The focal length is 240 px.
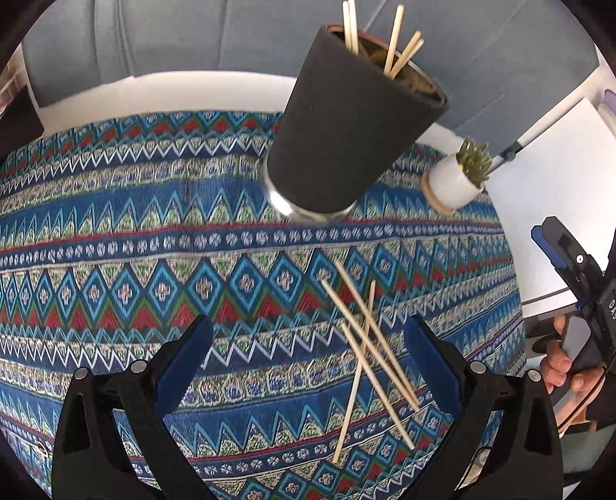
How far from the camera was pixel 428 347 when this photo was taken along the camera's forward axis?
84 mm

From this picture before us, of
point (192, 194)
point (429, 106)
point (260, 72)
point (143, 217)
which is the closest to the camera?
point (429, 106)

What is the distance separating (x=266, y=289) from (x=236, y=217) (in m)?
0.073

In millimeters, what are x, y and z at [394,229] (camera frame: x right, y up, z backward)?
(104, 26, -270)

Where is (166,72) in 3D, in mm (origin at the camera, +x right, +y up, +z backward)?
(-219, 277, -239)

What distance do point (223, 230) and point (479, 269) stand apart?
0.391m

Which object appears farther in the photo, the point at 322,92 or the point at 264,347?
the point at 264,347

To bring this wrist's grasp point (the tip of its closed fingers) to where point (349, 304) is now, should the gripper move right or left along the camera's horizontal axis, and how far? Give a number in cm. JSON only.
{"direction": "right", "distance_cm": 4.1}

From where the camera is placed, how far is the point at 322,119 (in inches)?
5.48

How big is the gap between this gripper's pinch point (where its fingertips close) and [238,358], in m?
0.088

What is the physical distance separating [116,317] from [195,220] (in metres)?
0.115

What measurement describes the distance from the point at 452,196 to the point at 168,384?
37.3 cm

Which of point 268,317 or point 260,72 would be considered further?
point 260,72

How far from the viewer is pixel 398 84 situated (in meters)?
0.098

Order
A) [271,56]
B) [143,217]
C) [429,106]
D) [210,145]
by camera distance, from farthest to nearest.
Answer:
1. [271,56]
2. [210,145]
3. [143,217]
4. [429,106]

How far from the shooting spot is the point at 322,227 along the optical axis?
24.3 cm

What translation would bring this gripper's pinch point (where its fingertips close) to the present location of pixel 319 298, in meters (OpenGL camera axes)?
(0.011, -0.009, -0.085)

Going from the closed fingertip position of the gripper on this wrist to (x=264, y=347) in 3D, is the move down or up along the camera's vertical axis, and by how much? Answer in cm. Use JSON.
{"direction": "down", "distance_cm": 4.6}

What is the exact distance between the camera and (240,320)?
0.185 metres

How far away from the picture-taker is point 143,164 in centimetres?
19.5

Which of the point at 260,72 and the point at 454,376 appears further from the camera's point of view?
the point at 260,72

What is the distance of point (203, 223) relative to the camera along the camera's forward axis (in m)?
0.201

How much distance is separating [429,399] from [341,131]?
0.969 feet

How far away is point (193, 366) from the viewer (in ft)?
0.280

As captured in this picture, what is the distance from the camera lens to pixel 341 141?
14.7 centimetres

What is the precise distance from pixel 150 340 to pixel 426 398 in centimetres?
29.6

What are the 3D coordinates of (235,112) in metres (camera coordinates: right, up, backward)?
(-0.091, 0.174, -0.252)
